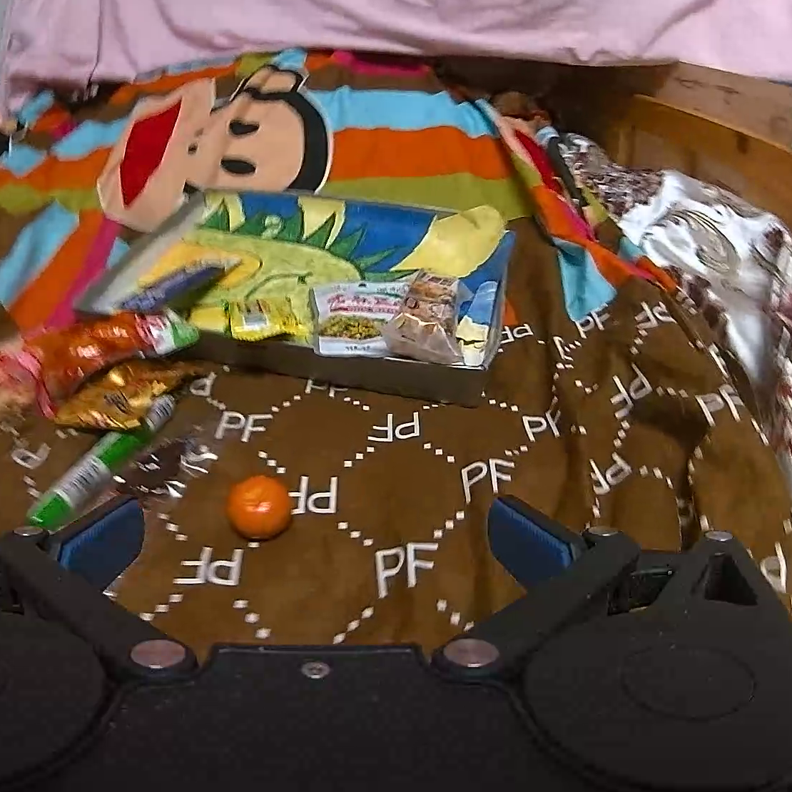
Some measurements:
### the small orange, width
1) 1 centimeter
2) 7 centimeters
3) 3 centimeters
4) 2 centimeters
3)

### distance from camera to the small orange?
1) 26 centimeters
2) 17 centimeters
1)

